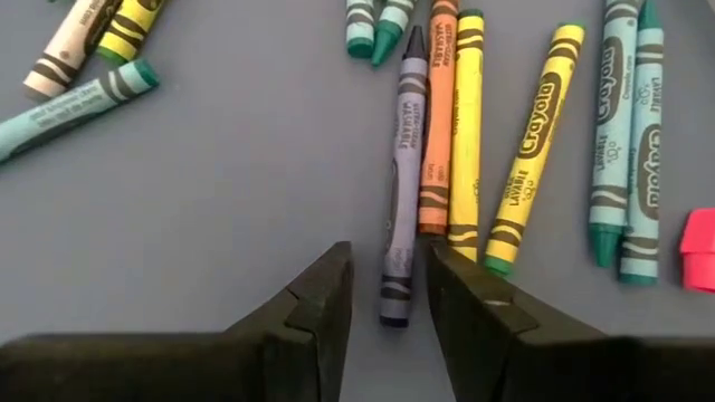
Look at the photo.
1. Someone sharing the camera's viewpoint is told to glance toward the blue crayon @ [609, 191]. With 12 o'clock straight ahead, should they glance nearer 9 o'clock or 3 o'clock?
3 o'clock
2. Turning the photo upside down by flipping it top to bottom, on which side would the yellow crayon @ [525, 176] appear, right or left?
right
